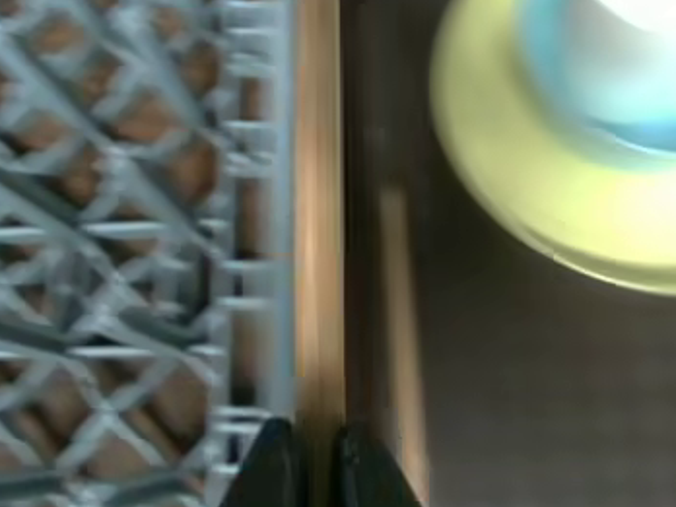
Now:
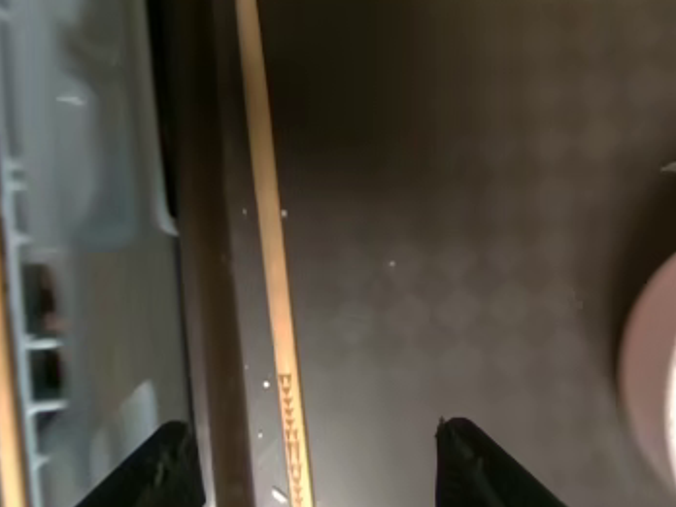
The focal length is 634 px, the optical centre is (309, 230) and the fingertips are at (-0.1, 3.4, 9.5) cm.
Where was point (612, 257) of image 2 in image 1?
out of view
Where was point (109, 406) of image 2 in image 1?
out of view
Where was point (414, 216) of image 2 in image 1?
[538, 482]
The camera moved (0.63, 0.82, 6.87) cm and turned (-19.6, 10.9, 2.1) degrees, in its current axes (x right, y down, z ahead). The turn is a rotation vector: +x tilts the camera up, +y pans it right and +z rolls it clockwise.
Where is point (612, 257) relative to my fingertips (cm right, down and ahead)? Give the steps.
Same point in image 1: out of view, so can't triangulate
Depth ≈ 21.4 cm
Right of the camera = (x - centre x) * depth / focal length = (612 - 309) * 21.4 / 634 = 10.2 cm
Down from the camera = (y - centre y) * depth / focal length = (257 - 230) * 21.4 / 634 = 0.9 cm
From the fingertips = (right, down, depth) - fingertips = (10.2, 0.9, 21.4) - (-0.1, 3.4, 9.5) = (10.3, -2.5, 11.9) cm
Would the fingertips close on that exact spot? no
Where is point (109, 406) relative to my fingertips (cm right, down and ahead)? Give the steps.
Same point in image 1: out of view, so can't triangulate
Depth ≈ 13.9 cm
Right of the camera = (x - centre x) * depth / focal length = (109 - 309) * 13.9 / 634 = -4.4 cm
Down from the camera = (y - centre y) * depth / focal length = (406 - 230) * 13.9 / 634 = 3.9 cm
From the fingertips = (right, down, depth) - fingertips = (-4.4, 3.9, 13.9) - (-0.1, 3.4, 9.5) = (-4.3, 0.5, 4.4) cm
Would the fingertips close on that exact spot? no
